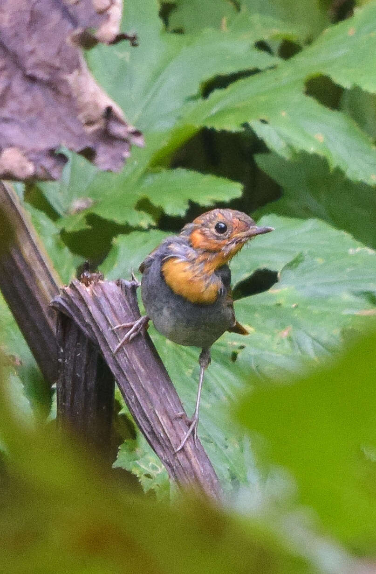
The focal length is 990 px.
<question>distance camera the broken wooden branch at (x=140, y=376)</question>
<answer>32.8cm</answer>
